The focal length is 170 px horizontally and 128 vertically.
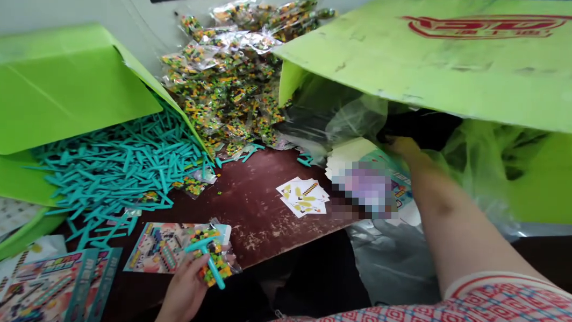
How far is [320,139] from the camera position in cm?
59.3

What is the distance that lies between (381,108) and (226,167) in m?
0.534

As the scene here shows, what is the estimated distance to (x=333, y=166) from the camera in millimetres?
525

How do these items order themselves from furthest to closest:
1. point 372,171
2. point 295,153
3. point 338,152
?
point 295,153
point 338,152
point 372,171

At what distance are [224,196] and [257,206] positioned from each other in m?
0.115

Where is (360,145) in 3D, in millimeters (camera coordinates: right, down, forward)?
(234, -65, 568)

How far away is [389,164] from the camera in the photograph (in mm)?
522

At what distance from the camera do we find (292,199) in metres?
0.515

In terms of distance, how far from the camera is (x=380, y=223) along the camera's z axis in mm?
581

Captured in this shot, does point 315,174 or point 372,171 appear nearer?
point 372,171

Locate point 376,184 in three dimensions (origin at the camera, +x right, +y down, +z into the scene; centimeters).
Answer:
(24.3, 8.4, 49.5)

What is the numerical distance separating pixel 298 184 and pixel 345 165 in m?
0.160

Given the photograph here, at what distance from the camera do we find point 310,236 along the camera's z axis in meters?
0.461

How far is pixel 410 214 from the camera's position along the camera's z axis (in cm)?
45.9

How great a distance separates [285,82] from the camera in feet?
1.493

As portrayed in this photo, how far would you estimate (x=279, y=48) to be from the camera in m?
0.381

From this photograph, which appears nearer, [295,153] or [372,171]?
[372,171]

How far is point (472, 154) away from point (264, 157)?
57.8cm

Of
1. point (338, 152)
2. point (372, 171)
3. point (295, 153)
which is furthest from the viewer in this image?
point (295, 153)

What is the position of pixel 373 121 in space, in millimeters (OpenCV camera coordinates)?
(259, -157, 538)

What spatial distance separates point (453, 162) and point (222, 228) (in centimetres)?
70.3

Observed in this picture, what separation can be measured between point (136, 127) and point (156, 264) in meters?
0.505
